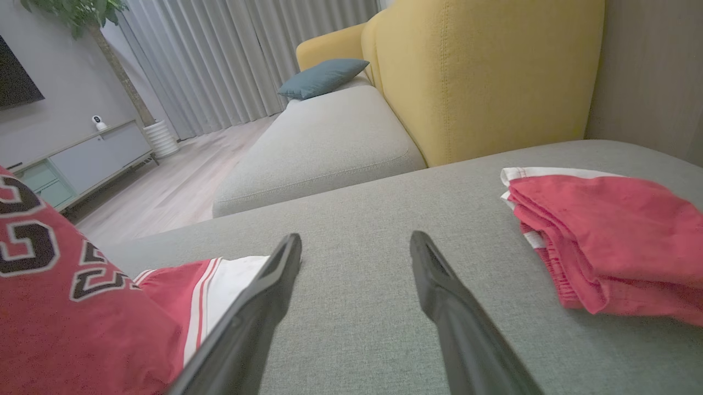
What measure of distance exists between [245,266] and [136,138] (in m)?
3.17

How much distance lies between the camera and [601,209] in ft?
0.71

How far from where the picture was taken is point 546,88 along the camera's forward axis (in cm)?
48.1

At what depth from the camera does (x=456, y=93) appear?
1.631 ft

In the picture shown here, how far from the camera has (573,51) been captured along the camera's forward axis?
1.472ft

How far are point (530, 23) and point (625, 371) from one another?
0.51m

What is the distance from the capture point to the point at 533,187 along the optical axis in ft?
0.81

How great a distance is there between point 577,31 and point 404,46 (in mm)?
369

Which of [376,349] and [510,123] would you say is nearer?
[376,349]

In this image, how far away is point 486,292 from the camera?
22.7cm

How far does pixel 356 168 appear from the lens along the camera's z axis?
635 millimetres

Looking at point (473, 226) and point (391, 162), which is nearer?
point (473, 226)

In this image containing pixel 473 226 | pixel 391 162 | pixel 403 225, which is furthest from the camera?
pixel 391 162

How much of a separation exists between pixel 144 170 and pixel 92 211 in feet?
2.73

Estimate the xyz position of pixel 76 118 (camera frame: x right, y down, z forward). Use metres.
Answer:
(-2.557, -0.939, 2.382)

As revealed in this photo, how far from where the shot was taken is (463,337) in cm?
6.7

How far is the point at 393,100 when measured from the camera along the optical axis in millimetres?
1030

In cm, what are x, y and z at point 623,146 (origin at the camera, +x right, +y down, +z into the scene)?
(41.8, -11.3, 40.1)

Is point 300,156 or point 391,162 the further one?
point 300,156

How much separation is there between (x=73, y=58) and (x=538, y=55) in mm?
3786

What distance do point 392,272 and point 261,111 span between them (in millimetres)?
3902

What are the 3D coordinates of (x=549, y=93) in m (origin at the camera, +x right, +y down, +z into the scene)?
(0.362, -0.233, 0.486)

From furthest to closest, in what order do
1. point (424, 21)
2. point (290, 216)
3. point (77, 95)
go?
point (77, 95) → point (424, 21) → point (290, 216)
